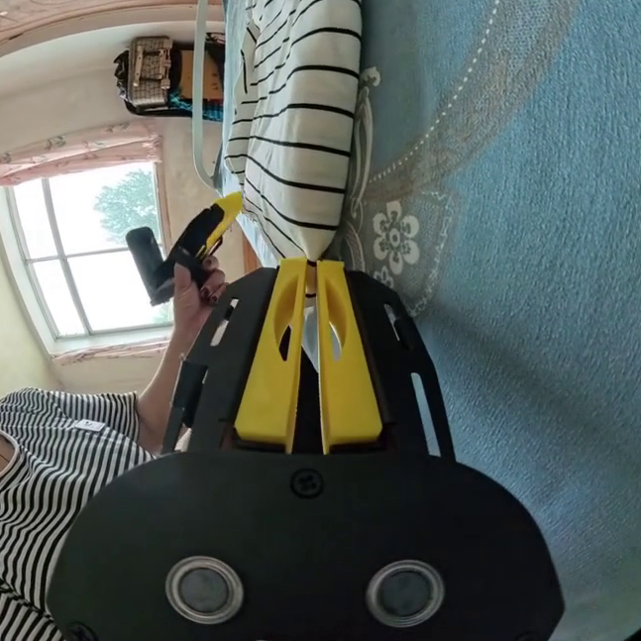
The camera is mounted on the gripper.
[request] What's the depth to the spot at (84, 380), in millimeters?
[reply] ~3674 millimeters
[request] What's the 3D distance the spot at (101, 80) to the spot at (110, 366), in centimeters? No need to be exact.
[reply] ~406 centimeters
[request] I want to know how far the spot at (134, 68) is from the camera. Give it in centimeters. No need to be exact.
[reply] ~129 centimeters
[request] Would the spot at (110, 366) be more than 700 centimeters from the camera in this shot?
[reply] no
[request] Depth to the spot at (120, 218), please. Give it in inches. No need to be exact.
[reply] ~116 inches
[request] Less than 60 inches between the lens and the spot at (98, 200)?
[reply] no
